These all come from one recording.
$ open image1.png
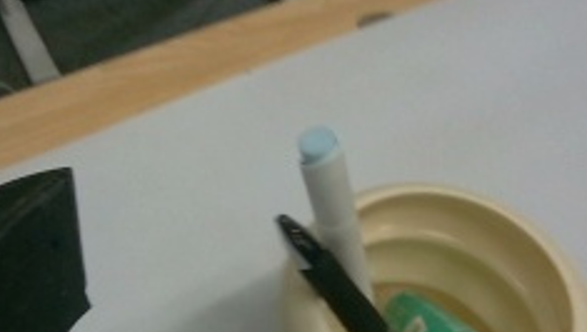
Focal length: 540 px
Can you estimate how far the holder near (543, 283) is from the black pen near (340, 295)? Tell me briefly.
approx 72mm
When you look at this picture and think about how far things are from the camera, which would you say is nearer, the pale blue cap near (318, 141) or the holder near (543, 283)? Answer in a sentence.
The pale blue cap is closer.
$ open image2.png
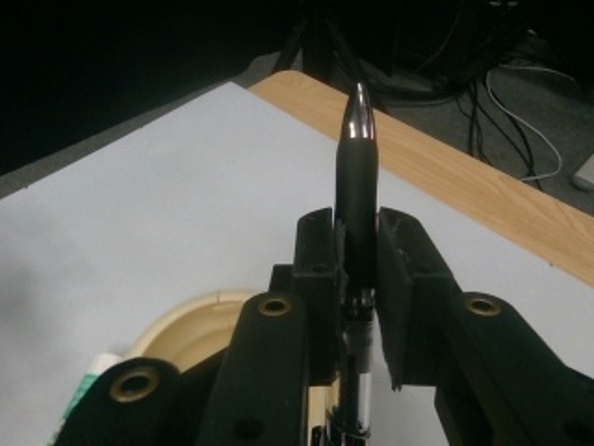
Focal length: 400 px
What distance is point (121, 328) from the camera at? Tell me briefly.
Depth: 293mm.
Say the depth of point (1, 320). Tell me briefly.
301mm.
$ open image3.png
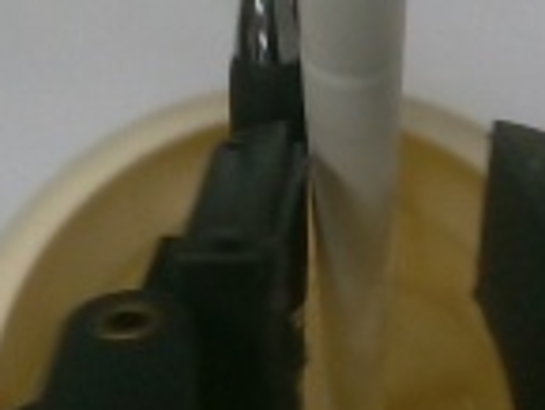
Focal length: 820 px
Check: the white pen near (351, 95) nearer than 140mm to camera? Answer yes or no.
Yes.
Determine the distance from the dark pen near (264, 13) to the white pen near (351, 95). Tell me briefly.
Approximately 14mm.
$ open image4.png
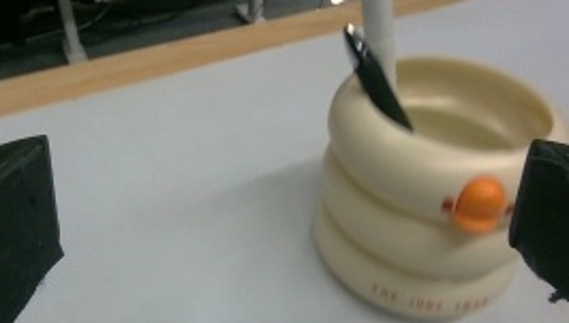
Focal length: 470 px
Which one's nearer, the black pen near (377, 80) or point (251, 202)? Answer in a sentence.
It's the black pen near (377, 80).
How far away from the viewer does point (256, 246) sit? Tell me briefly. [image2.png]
333mm.
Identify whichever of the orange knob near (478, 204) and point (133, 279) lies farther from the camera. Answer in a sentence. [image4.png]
My answer is point (133, 279).
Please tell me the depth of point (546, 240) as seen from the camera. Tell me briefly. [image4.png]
Depth: 85mm.
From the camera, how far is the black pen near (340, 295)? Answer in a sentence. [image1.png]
It's about 160mm away.
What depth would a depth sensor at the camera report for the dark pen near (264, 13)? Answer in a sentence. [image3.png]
It's 87mm away.
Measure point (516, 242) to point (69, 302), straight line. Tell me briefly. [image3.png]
Around 64mm.
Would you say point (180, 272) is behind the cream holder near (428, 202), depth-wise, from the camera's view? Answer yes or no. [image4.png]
Yes.
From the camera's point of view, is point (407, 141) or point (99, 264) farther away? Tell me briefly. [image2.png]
Farther: point (407, 141)
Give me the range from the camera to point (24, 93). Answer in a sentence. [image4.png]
I'd estimate 394mm.
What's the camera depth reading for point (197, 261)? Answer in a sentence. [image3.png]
That's 72mm.
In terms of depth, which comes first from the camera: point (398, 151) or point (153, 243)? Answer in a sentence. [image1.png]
That would be point (153, 243).
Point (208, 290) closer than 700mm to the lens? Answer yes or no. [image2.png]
Yes.
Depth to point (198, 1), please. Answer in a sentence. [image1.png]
The camera is 1689mm from point (198, 1).
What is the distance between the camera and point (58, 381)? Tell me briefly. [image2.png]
Close to 269mm.
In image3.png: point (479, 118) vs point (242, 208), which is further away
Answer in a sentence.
It's point (479, 118).
